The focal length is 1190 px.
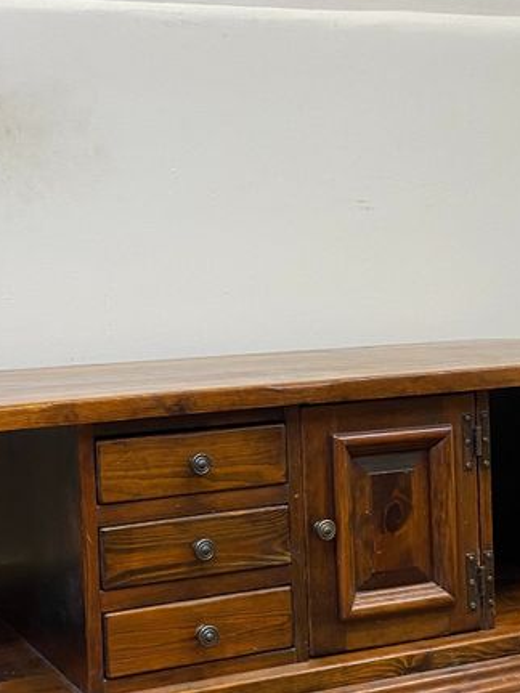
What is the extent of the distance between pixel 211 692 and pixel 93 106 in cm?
119

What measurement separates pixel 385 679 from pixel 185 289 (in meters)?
0.94

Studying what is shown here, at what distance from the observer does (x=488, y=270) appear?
2731 millimetres

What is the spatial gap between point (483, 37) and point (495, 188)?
0.33 metres

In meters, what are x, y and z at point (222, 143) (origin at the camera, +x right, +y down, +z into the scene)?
(-0.08, -0.41, 2.42)

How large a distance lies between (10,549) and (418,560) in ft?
2.10

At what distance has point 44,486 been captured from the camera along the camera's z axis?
1.69 meters

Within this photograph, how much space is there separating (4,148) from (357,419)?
0.91m

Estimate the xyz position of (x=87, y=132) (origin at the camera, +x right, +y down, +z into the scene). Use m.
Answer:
(-0.33, -0.41, 2.29)

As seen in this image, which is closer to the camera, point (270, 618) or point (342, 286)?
point (270, 618)

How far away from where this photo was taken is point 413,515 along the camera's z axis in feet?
5.88

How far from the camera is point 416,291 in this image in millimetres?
2639

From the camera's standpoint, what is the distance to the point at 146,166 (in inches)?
92.4

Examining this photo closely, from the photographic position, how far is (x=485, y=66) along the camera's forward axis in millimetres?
2723

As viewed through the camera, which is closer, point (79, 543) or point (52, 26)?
point (79, 543)

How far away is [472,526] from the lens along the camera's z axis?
72.7 inches

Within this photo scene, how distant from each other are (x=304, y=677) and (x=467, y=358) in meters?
0.62

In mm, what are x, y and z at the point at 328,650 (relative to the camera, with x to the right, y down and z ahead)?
(97, 439, 1733)

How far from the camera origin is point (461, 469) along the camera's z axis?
183cm

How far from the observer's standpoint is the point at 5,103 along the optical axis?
2.22 meters

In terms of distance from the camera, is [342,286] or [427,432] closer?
[427,432]
